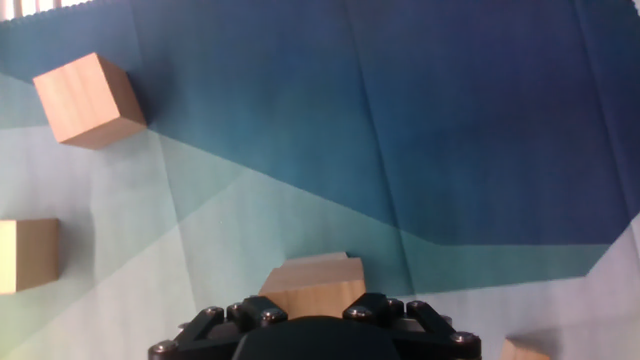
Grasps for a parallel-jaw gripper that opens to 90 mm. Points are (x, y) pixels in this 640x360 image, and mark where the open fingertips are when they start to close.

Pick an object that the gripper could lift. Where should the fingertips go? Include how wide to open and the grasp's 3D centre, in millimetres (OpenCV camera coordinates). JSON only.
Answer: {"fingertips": [[71, 148], [122, 63]], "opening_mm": 90, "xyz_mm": [-206, -64, 414]}

